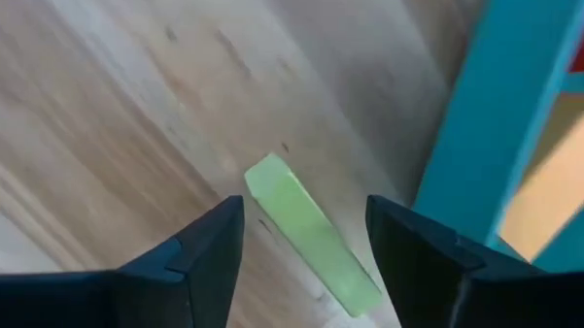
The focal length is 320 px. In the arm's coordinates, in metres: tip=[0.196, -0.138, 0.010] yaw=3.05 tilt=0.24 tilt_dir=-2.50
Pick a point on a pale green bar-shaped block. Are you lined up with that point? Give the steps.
Pale green bar-shaped block: at (309, 235)
Where the gripper would land: (310, 208)
Gap right in the picture: about -0.002 m
Gap up in the picture: about -0.007 m
Picture right, in the arm's axes = (cos(yaw), sin(yaw)) = (cos(3.05), sin(3.05)) = (-0.996, 0.091)
Picture up, in the arm's axes = (-sin(yaw), cos(yaw)) = (-0.091, -0.996)
Move = gap right * picture right + gap up * picture up = -0.002 * (-0.996, 0.091) + (-0.007) * (-0.091, -0.996) = (0.003, 0.007) m
Goal = tip + move = (0.196, -0.138) + (0.003, 0.007) = (0.199, -0.131) m
Length of the move = sqrt(0.003^2 + 0.007^2) = 0.008 m
Lined up (within 0.02 m)? 0.008 < 0.02, so yes
